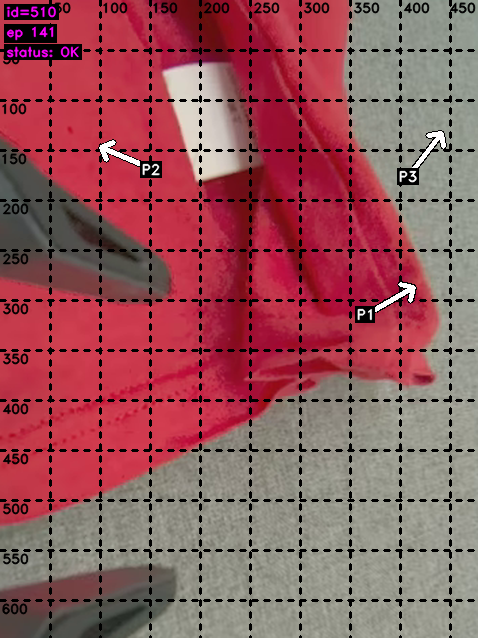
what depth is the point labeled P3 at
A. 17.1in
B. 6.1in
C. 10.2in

C

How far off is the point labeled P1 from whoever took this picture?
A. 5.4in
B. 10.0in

A

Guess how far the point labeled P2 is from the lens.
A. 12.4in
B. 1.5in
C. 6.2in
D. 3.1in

C

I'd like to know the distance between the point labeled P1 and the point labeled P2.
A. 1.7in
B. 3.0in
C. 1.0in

B

